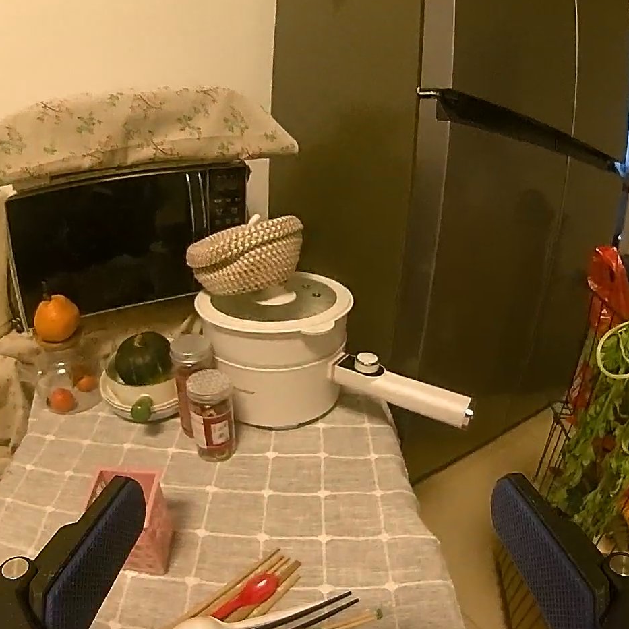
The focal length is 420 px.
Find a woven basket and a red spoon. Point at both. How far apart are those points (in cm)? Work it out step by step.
Woven basket: at (248, 257), depth ≈ 53.2 cm
Red spoon: at (259, 589), depth ≈ 37.4 cm
Gap in the image plane ≈ 37.0 cm
Depth gap = 53.2 - 37.4 = 15.8 cm
Distance = sqrt(gap in the image plane^2 + depth gap^2) = sqrt(37.0^2 + 15.8^2) = 40.2 cm
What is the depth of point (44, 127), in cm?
46.3
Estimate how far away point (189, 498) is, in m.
0.492
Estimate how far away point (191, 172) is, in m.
0.649
